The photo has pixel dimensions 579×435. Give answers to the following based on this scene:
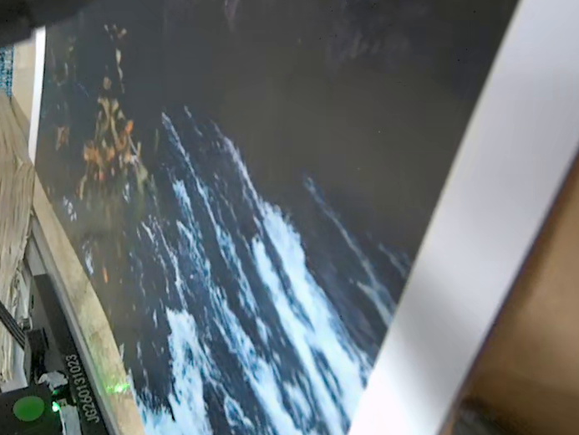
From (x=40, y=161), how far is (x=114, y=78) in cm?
13.4

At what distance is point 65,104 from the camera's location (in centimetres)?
28.3

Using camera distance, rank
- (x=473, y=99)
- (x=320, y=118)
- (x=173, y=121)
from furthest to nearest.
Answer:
(x=173, y=121) > (x=320, y=118) > (x=473, y=99)

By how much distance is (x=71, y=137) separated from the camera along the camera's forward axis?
0.275m

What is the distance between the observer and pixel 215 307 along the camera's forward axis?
0.175m

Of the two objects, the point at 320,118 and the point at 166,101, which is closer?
the point at 320,118

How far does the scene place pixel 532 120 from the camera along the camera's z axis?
0.297 ft

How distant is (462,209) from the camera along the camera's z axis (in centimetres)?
10.2

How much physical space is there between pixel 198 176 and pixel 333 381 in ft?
0.235

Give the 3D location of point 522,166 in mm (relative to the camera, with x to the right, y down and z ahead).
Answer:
(35, -8, 93)

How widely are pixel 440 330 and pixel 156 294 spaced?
0.125 metres

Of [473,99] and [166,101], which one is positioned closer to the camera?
[473,99]

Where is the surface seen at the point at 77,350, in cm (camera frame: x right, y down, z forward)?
(-12.1, 6.9, 31.9)

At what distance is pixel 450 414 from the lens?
0.111 meters

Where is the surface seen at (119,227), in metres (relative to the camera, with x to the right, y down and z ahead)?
(-0.072, 0.004, 0.232)

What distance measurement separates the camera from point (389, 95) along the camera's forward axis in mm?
111

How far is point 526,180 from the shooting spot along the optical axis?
0.093 metres

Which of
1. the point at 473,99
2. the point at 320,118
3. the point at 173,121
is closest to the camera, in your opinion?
the point at 473,99

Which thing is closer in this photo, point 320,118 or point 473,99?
point 473,99

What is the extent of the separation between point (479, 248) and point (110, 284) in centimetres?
18.5

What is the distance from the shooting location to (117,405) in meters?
0.264

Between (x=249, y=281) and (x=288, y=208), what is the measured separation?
0.027 m
